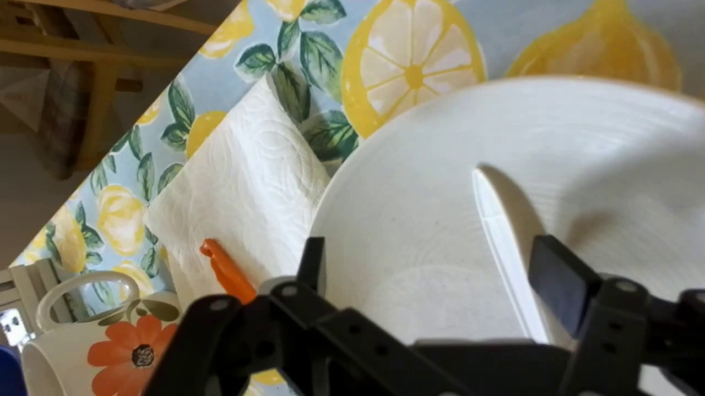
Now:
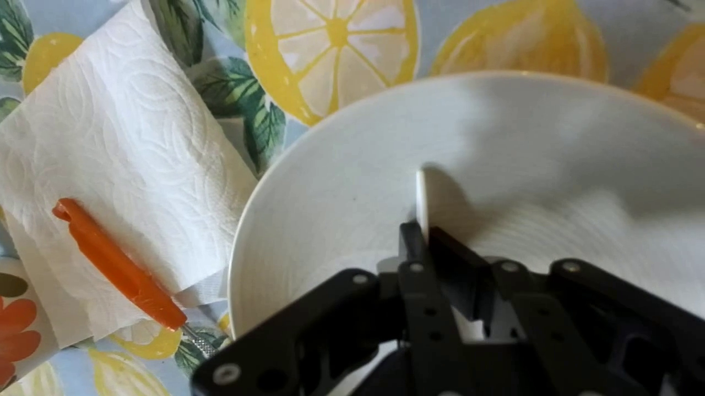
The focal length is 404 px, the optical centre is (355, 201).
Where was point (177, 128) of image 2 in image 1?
[290, 171]
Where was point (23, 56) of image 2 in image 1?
[187, 131]
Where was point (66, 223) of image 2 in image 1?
[209, 259]
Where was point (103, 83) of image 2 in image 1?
[239, 143]
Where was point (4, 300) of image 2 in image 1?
[162, 323]
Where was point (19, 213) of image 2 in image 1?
[177, 253]
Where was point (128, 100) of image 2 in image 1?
[255, 154]
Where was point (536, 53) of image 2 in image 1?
[599, 66]
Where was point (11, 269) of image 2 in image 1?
[169, 300]
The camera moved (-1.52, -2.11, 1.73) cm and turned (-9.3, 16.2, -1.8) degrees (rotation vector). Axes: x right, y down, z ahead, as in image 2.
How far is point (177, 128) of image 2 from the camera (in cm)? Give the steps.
Match in image 1: (290, 171)
Lens distortion: small
Without the rotation = (290, 171) rotated by (9.3, -16.2, 1.8) degrees = (162, 93)
Disparity in y = 93 − 128 = -35 px
Pixels from centre = 93 − 201 = -108 px
Depth = (focal length × move down − pixels from centre × move ahead) / disparity = (404 × (-2.11) − (-108) × 1.73) / (-35) = (-852.44 − (-186.84)) / (-35) = -665.6 / (-35) = 19.0 cm
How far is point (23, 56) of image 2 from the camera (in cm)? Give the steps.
Match in image 1: (187, 131)
Lens distortion: small
Without the rotation = (187, 131) rotated by (9.3, -16.2, 1.8) degrees = (21, 31)
Disparity in y = 31 − 56 = -25 px
Pixels from centre = 31 − 201 = -170 px
Depth = (focal length × move down − pixels from centre × move ahead) / disparity = (404 × (-2.11) − (-170) × 1.73) / (-25) = (-852.44 − (-294.1)) / (-25) = -558.34 / (-25) = 22.3 cm
